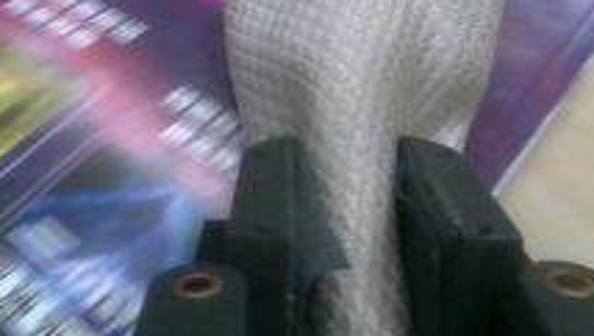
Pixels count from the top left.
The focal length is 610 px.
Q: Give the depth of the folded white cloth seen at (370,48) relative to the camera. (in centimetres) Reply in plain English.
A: The distance from the camera to the folded white cloth seen at (370,48) is 8.4cm.
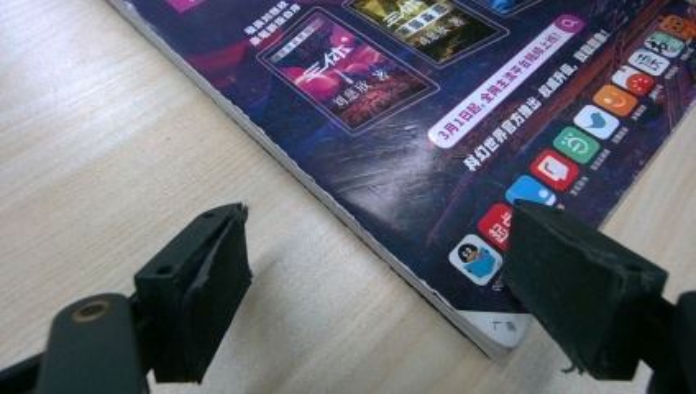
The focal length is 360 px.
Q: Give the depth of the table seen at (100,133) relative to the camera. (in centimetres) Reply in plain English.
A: The distance from the camera to the table seen at (100,133) is 13.5cm.
